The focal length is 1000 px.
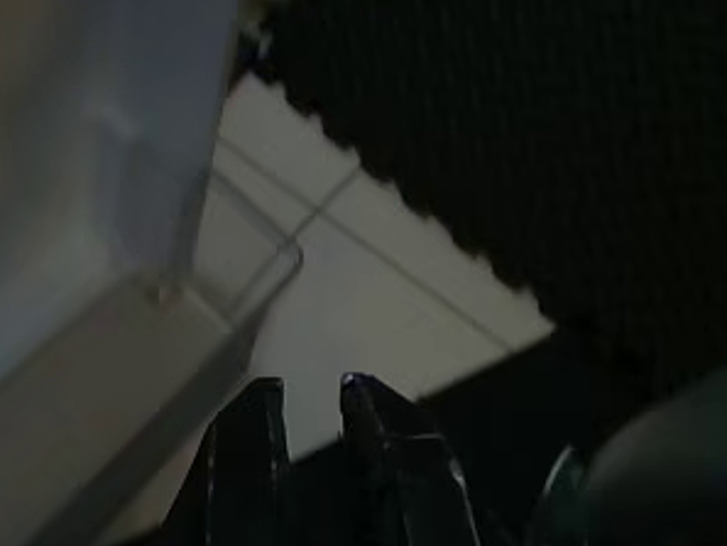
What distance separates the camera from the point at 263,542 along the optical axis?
0.264 feet

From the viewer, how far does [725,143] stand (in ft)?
2.81

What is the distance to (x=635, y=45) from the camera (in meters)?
0.87

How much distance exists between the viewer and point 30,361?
0.50m

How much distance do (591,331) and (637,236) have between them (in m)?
0.10

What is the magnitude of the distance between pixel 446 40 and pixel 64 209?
530mm

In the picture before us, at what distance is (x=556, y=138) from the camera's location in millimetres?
907

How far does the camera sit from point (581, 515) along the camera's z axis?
486 millimetres

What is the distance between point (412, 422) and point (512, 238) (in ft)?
2.82

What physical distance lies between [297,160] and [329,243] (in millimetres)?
97

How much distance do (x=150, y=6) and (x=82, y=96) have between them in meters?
0.05

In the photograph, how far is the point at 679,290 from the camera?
89.7cm

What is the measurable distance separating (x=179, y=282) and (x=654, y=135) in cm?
50.5

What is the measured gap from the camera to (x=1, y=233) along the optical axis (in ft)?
1.45

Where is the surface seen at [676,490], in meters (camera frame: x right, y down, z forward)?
(0.127, 0.089, 0.419)

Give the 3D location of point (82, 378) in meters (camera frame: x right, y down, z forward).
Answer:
(-0.146, 0.055, 0.503)

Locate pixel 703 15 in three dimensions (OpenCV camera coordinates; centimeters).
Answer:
(27.5, -20.9, 84.0)

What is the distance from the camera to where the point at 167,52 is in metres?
0.41
